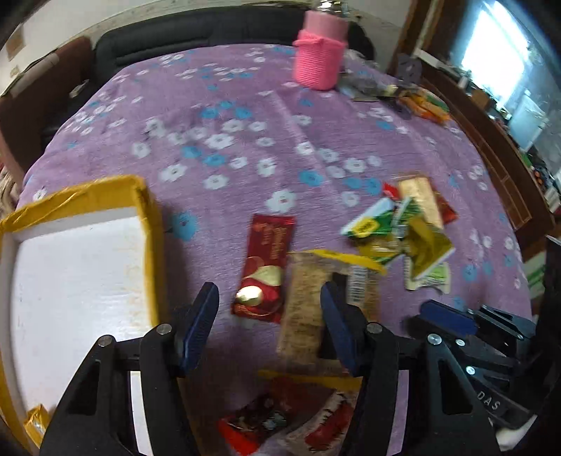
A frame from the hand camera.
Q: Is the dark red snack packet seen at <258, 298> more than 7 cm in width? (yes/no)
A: No
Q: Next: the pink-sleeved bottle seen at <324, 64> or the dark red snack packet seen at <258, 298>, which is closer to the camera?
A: The dark red snack packet
